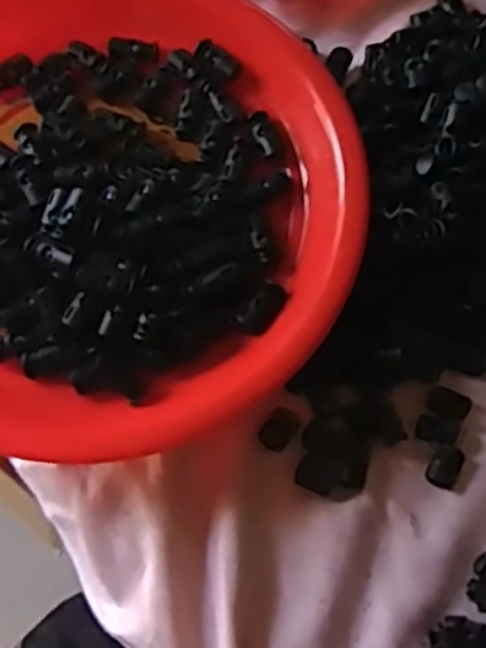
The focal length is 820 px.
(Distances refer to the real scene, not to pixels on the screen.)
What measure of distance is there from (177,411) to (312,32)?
24.2cm

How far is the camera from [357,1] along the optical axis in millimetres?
472

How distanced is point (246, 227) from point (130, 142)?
0.075m

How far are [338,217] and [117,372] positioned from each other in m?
0.129

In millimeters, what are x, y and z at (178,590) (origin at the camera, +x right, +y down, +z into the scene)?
(-28, 118, 380)

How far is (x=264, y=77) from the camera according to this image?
424 millimetres

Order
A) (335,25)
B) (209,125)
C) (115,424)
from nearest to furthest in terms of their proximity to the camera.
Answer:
(115,424) < (209,125) < (335,25)

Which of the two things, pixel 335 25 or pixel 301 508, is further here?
pixel 335 25

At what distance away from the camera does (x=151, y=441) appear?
0.379 m

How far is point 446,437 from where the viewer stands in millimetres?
398

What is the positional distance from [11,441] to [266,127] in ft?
0.655

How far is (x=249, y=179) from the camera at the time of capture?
41.4 centimetres

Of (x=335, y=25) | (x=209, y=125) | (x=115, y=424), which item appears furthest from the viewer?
(x=335, y=25)

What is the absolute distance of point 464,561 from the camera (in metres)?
0.389

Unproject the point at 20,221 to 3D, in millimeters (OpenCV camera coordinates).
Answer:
(-107, -50, 395)

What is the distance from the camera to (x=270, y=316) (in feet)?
1.291

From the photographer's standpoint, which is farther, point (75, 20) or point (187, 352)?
point (75, 20)

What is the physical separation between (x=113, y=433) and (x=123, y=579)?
70mm

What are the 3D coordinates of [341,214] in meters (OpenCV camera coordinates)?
(0.049, -0.054, 0.396)

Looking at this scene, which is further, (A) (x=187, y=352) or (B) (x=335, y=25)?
(B) (x=335, y=25)

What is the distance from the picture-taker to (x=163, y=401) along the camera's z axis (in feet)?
1.249

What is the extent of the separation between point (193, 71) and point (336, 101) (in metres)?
0.080

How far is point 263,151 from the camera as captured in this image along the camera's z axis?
42.0 centimetres
